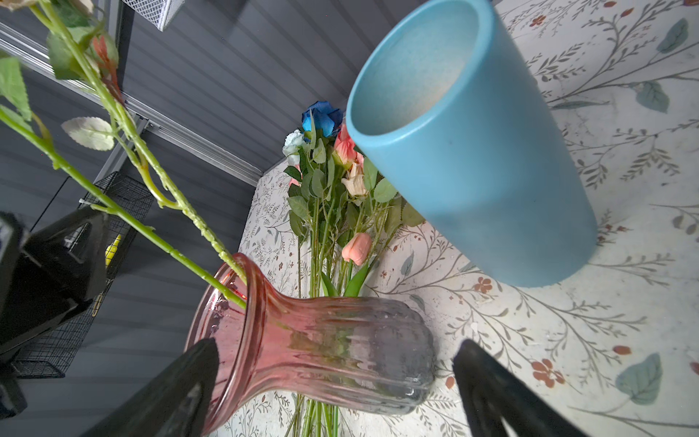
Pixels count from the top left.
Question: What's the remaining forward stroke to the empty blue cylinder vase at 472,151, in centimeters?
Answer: 4 centimeters

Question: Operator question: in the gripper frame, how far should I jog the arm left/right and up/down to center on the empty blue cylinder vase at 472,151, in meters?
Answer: 0.05 meters to the right / 0.06 meters up

